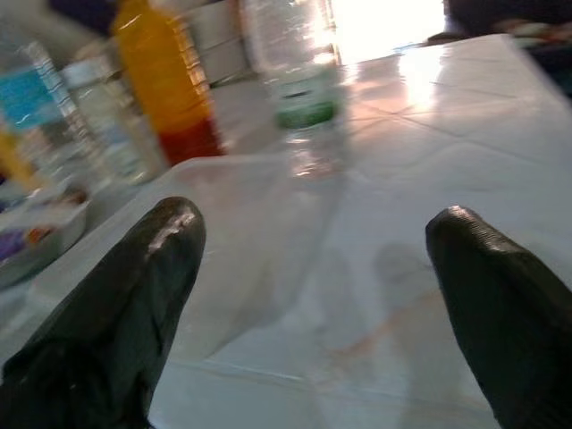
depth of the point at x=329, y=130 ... 29.2 centimeters
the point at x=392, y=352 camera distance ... 15.1 centimeters
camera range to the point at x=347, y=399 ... 14.0 centimeters
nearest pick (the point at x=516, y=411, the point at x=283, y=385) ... the point at x=516, y=411
